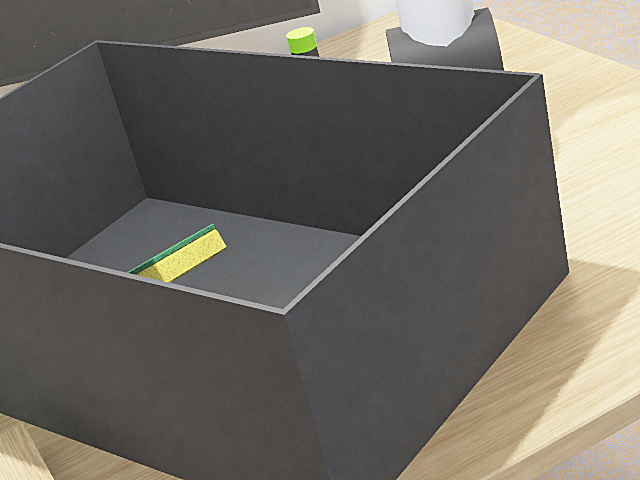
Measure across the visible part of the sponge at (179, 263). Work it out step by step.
Real span ≈ 3.0 cm
Edge pixels: (170, 247), (185, 273)
Span in pixels = sqrt((185 - 170)^2 + (273 - 247)^2) = 30 px
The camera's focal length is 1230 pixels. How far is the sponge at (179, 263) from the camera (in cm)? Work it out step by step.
Depth = focal length * real span / span in pixels = 1230 * 3.0 / 30 = 123.0 cm
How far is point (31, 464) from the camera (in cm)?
109.2
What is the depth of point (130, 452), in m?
1.123
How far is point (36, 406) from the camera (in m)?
1.187
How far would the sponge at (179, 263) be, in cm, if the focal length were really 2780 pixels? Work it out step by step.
Depth = focal length * real span / span in pixels = 2780 * 3.0 / 30 = 278.0 cm
